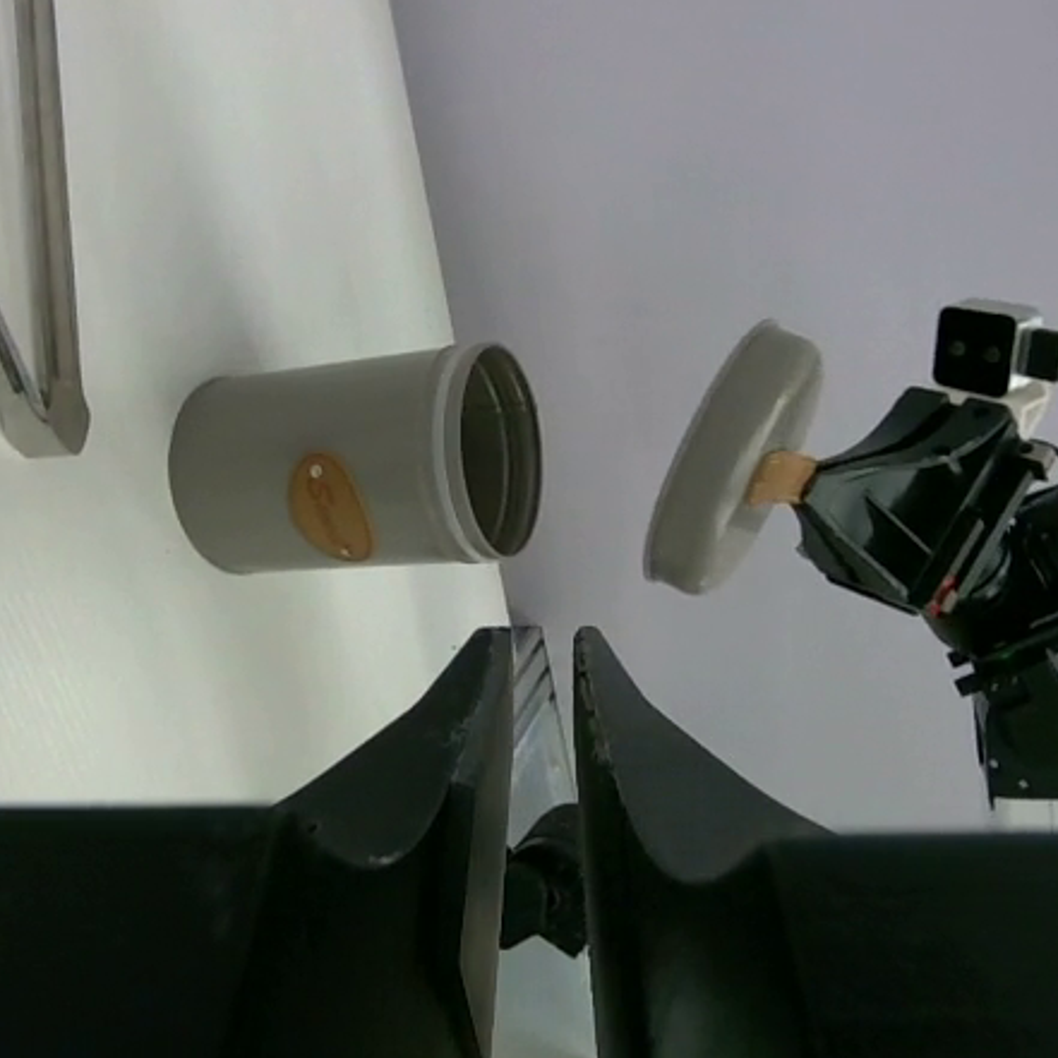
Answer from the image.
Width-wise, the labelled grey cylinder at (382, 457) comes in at 9.4 cm.
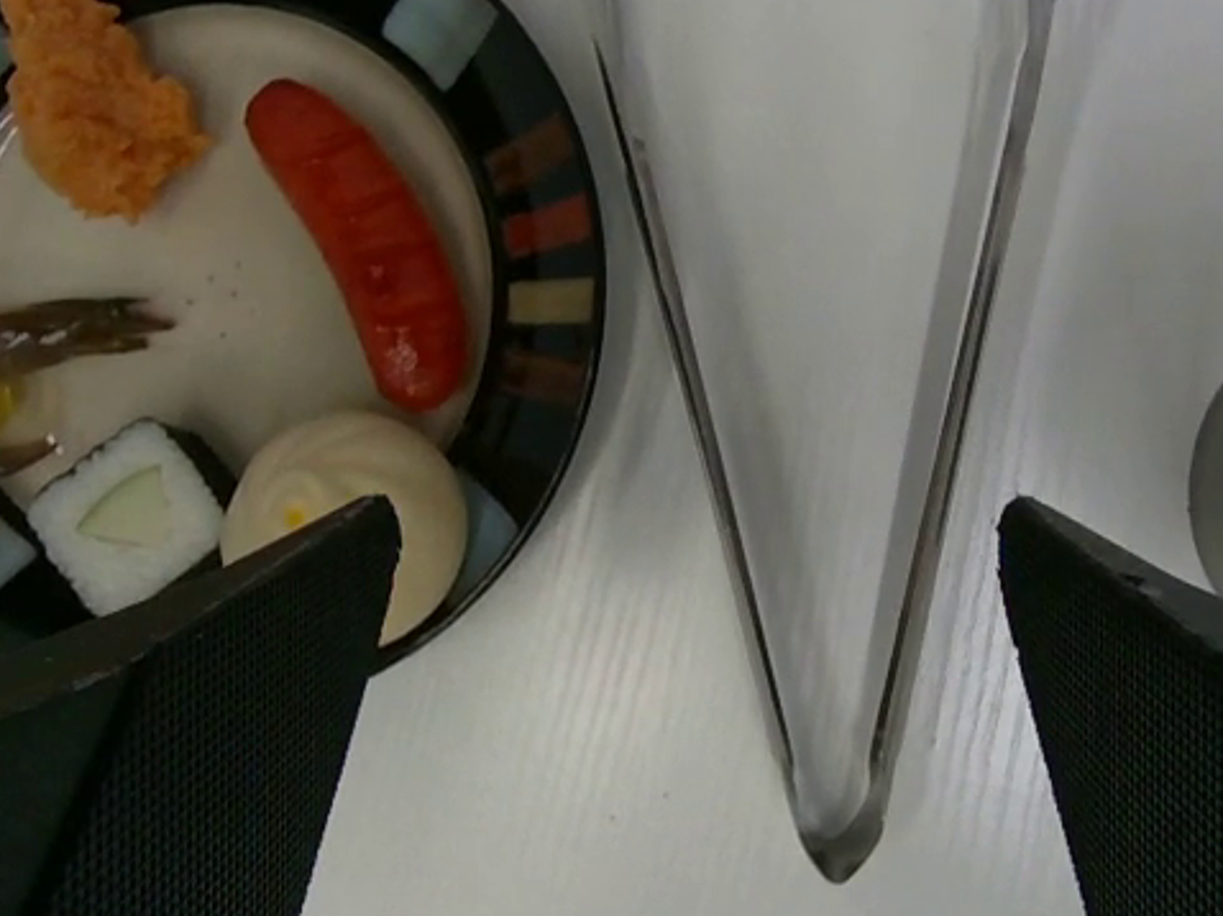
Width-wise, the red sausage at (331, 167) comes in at 2.6 cm.
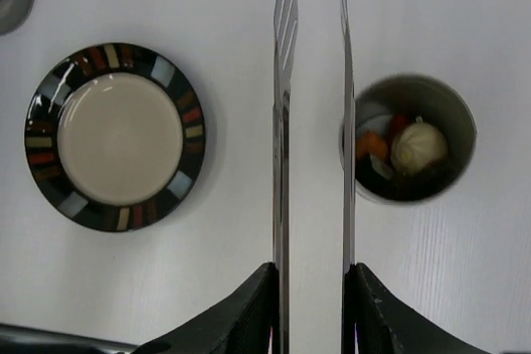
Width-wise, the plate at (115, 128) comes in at 22.0 cm.
